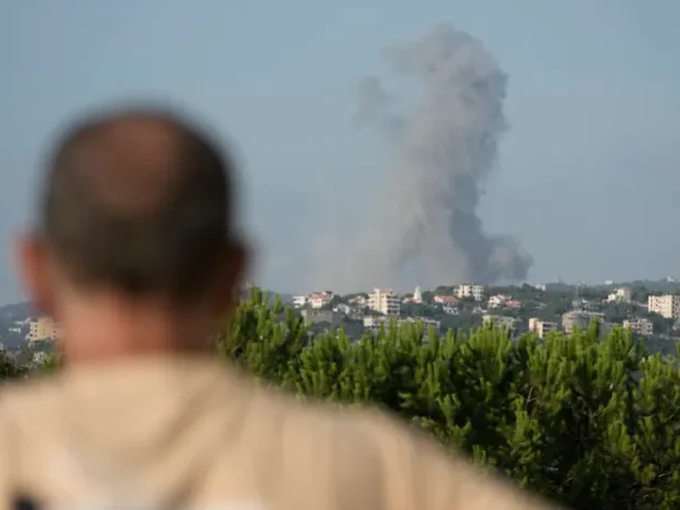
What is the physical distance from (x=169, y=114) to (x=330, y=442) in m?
0.37

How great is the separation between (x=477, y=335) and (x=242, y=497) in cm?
4037

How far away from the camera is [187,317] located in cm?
162

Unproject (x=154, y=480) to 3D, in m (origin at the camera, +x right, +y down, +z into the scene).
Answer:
(-0.18, 0.22, 1.52)

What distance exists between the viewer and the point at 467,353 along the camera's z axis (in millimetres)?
41176

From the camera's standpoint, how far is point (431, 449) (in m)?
1.58

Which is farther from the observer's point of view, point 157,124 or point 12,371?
point 12,371

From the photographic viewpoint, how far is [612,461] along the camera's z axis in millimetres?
42153

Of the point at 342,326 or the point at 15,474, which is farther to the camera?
the point at 342,326

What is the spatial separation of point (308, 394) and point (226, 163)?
3683cm

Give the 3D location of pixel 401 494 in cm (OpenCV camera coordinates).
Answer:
(6, 24, 157)

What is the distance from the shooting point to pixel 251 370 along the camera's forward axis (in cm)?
3900

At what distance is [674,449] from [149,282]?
138 ft

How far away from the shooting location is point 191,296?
1626 millimetres

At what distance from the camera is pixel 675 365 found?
45.0 m

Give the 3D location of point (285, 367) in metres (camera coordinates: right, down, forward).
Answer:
(-1.40, 2.90, 40.09)

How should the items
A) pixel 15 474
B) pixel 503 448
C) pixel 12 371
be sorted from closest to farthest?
pixel 15 474 → pixel 503 448 → pixel 12 371

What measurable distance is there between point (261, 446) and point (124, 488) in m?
0.15

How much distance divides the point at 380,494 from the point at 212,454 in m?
0.18

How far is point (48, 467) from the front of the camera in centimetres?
151

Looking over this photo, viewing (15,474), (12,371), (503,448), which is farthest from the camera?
(12,371)

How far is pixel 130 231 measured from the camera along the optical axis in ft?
5.08

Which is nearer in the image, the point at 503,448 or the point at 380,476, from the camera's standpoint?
the point at 380,476
